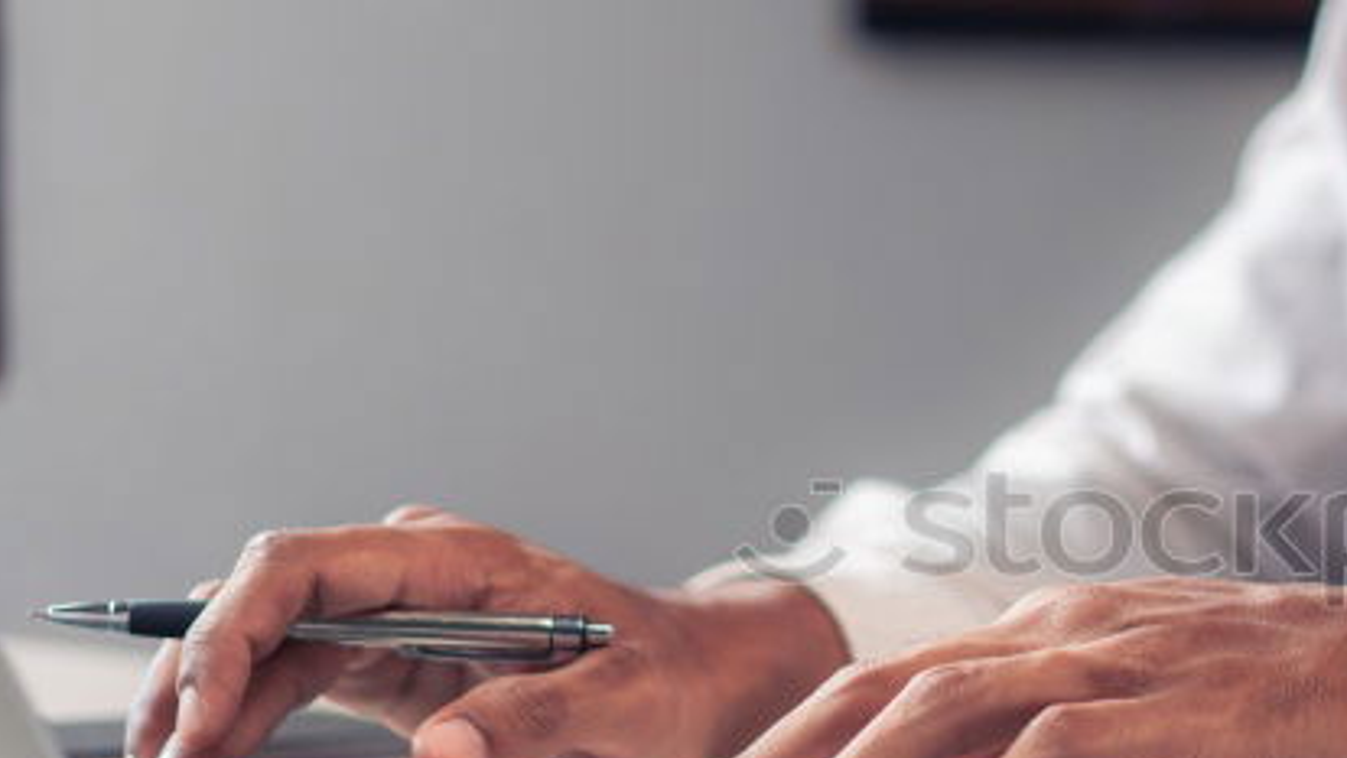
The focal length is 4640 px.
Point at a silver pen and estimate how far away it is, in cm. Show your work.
Position in the image: (372, 632)
Edges: (40, 613), (606, 639)
Size in pixels = √((606 - 40)² + (639 - 613)²) = 567 px
Actual size ≈ 14.8 cm
Distance = focal length × actual size / size in pixels = 4640 × 14.8 / 567 = 121.1 cm
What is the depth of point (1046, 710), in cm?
111.0
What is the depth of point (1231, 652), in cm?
114.2
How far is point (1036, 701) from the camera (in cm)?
112.0
